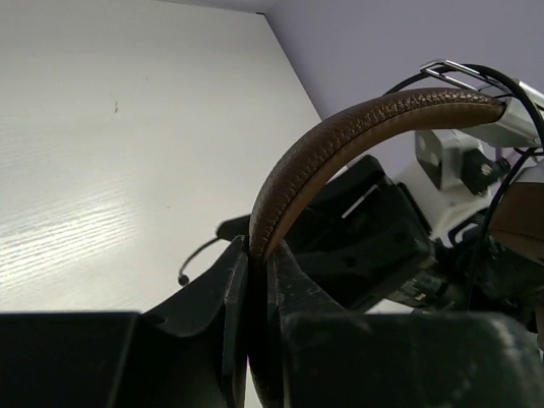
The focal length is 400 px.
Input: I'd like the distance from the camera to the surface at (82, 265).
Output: ~41.1 cm.
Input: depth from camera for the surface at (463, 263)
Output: ~28.6 cm.
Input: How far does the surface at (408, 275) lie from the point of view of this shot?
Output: ~24.6 cm.
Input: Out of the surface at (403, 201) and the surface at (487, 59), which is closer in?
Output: The surface at (403, 201).
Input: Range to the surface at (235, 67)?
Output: ~72.1 cm.
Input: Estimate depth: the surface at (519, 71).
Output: ~63.2 cm.
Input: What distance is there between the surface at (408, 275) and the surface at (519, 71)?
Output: ~56.2 cm.
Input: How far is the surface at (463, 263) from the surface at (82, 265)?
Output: ~35.7 cm.
